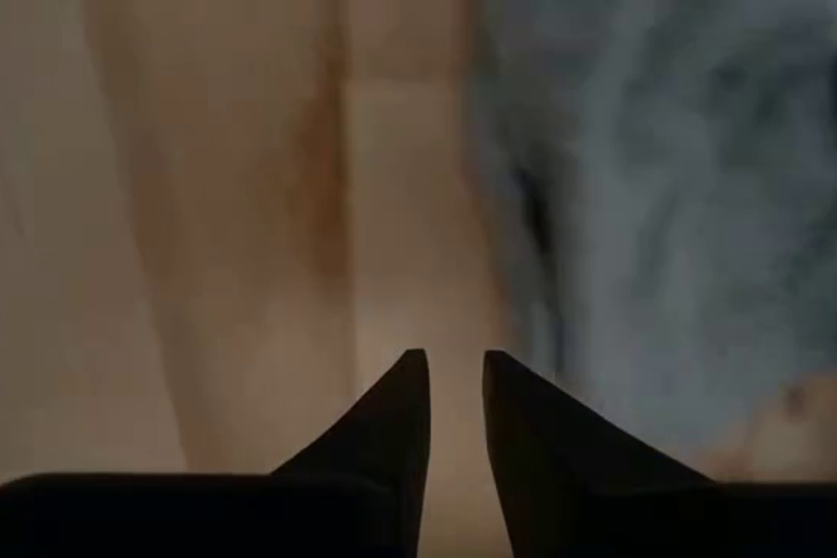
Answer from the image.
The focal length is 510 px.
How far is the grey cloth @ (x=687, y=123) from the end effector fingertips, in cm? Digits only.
7.7
